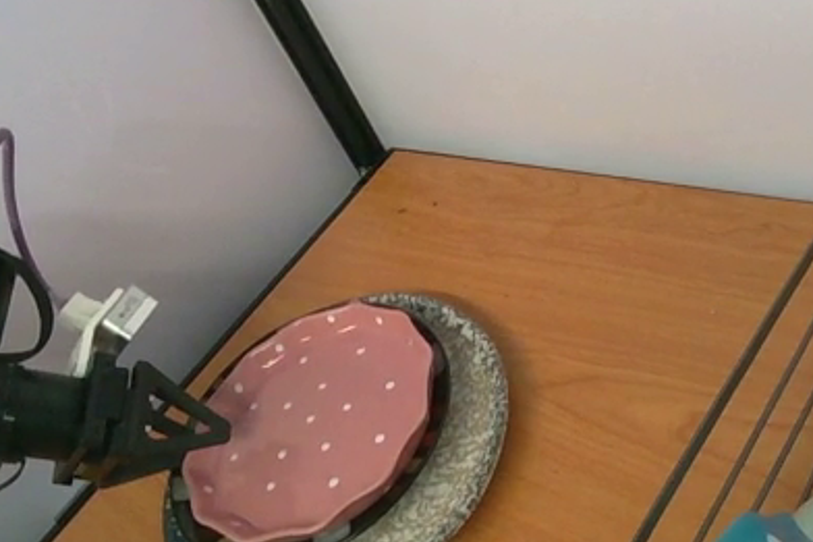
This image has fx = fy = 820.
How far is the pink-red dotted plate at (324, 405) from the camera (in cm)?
55.1
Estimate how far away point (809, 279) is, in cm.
52.8
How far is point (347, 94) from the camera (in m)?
0.836
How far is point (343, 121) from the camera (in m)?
0.851
